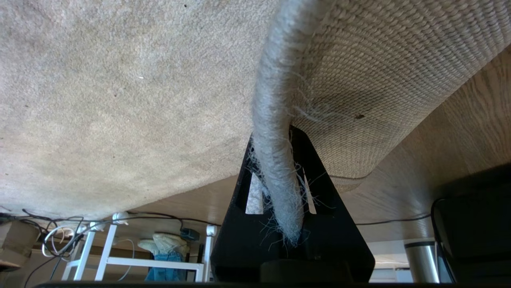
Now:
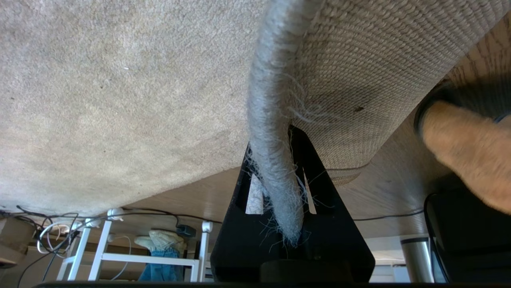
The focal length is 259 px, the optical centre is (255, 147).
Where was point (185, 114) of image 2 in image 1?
[196, 121]
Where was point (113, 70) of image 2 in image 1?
[128, 79]
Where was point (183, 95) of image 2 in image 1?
[196, 103]
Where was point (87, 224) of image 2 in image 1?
[92, 228]
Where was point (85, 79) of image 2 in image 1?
[100, 88]
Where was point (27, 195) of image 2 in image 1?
[34, 199]
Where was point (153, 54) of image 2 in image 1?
[168, 64]
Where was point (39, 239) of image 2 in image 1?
[44, 242]
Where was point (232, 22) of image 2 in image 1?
[249, 34]
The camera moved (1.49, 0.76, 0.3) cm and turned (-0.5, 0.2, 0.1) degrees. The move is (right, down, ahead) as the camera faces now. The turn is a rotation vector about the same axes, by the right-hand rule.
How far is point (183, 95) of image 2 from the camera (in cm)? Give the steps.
In image 1: (196, 103)
Lens distortion: small
Corrected for the turn = (196, 103) rotated by (0.5, -0.2, -0.1) degrees = (195, 101)
Disparity in x = 195 − 183 = 12 px
Pixels from centre = 195 − 255 = -60 px
Depth = (focal length × move right − pixels from centre × move ahead) / disparity = (259 × 1.49 − (-60) × 0.3) / 12 = (385.91 − (-18)) / 12 = 403.91 / 12 = 33.7 cm
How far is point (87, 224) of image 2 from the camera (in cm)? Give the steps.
In image 1: (92, 228)
Lens distortion: small
Corrected for the turn = (92, 228) rotated by (0.5, -0.2, -0.1) degrees = (91, 226)
Disparity in x = 91 − 87 = 4 px, too small to triangulate
Depth by eye ≈ 105.7 cm
